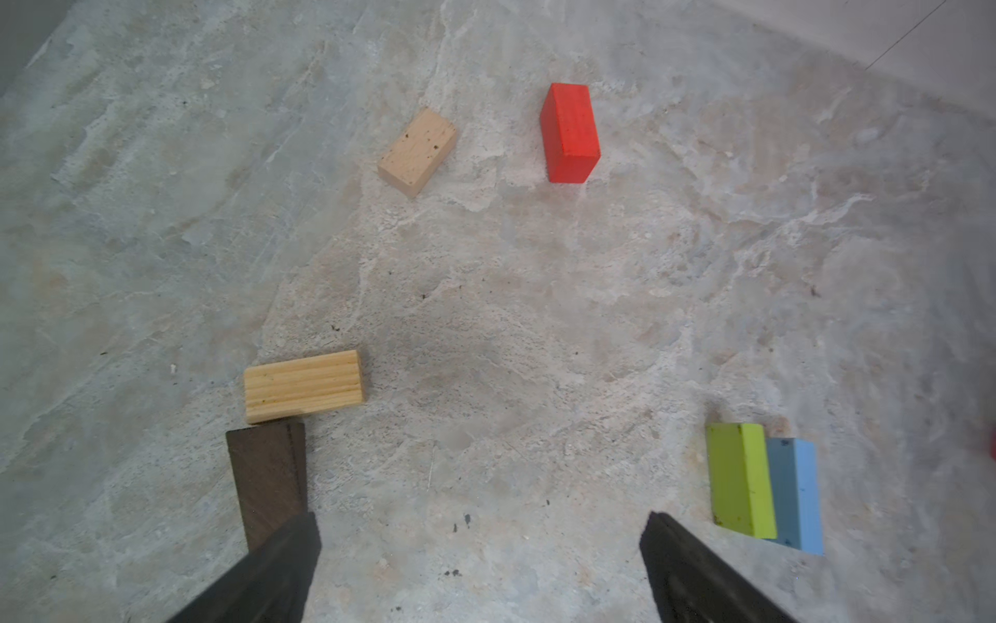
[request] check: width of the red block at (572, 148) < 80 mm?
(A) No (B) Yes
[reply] B
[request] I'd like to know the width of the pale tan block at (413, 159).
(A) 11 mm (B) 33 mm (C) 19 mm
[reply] B
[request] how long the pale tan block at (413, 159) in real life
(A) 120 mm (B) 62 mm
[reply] B
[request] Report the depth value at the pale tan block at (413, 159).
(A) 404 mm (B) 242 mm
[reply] B
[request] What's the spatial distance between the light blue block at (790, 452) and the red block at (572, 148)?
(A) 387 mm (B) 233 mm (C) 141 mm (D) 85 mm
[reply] B
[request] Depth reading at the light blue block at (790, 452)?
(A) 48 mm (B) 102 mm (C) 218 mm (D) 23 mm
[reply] C
